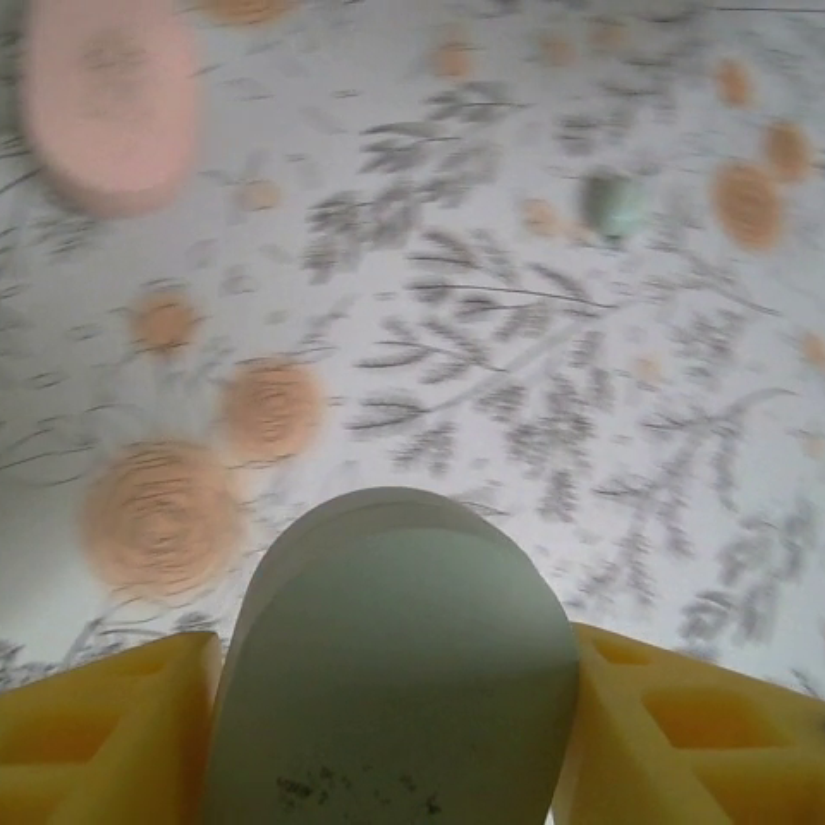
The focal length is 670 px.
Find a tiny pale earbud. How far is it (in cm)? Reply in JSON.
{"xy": [612, 205], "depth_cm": 23.6}
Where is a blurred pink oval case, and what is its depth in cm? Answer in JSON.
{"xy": [110, 95], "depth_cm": 16.1}
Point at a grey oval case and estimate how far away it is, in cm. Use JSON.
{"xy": [394, 653], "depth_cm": 7.1}
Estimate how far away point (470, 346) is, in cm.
21.8
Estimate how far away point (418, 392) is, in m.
0.209
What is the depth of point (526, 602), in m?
0.073
